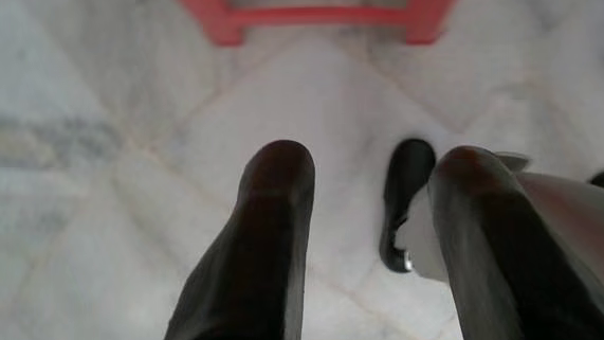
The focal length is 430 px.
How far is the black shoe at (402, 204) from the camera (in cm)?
64.3
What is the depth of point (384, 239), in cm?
64.7
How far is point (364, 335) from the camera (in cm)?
67.5
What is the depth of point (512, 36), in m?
0.631
